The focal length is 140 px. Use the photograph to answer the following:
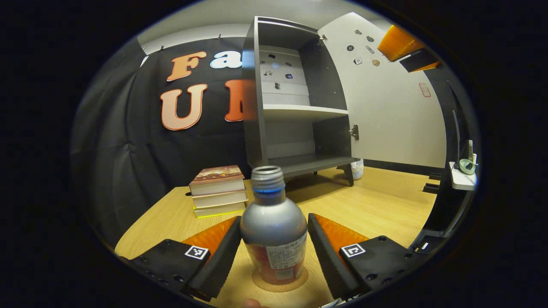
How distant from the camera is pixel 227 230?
10.8 cm

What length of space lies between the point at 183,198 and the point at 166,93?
71.9 centimetres

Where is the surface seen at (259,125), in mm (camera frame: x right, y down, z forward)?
(-33, -87, 328)

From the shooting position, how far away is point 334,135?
1.759ft

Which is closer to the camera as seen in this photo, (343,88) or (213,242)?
(213,242)

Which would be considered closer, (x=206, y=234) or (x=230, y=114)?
(x=206, y=234)

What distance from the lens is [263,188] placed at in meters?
0.10

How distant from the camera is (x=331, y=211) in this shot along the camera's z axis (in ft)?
1.11

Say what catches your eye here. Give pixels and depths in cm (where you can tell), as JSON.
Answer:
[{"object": "coaster", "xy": [280, 288]}, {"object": "tabletop", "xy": [377, 209], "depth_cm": 28.3}]

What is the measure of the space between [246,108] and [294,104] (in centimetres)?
28.3

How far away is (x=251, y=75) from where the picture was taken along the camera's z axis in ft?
1.17

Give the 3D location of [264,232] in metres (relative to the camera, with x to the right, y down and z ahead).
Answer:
(-0.006, 0.069, 0.094)

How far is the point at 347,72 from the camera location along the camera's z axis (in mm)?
377

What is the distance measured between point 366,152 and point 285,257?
1.448ft

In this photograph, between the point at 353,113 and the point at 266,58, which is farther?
the point at 266,58

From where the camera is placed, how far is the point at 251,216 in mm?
105

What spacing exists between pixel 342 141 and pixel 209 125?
0.67 meters

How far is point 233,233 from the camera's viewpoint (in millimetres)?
103
